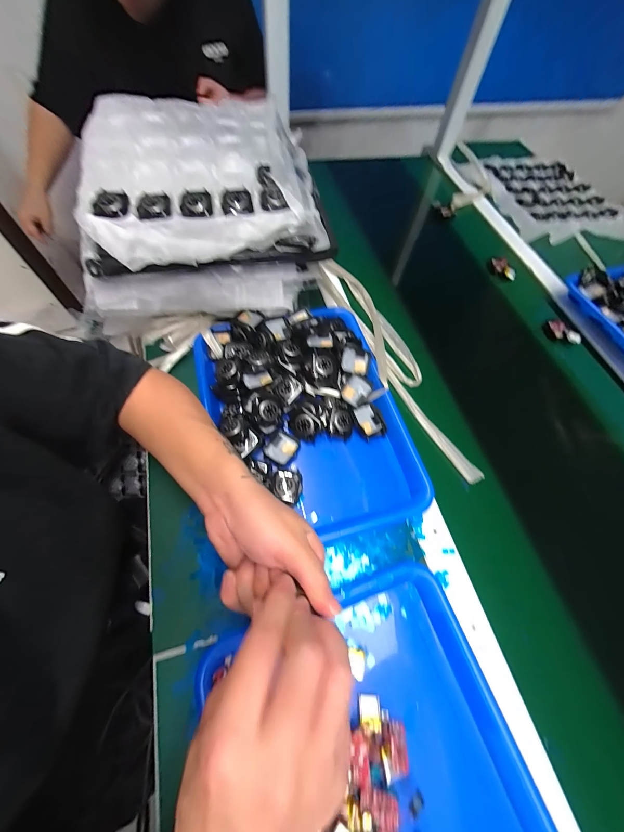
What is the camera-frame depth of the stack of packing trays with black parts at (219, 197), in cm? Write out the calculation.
Edges: (77, 191), (317, 193)
Real size across the view ≈ 35.3 cm
Apparent size = sqrt((317 - 77)^2 + (193 - 191)^2) = 240 px
Focal length ≈ 300 px
Distance = focal length * real size / apparent size = 300 * 35.3 / 240 = 44.1 cm
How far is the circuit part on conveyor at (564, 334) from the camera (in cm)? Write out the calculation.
Edges: (542, 328), (580, 335)
Real size across the view ≈ 6.8 cm
Apparent size = sqrt((580 - 542)^2 + (335 - 328)^2) = 39 px
Distance = focal length * real size / apparent size = 300 * 6.8 / 39 = 52.3 cm
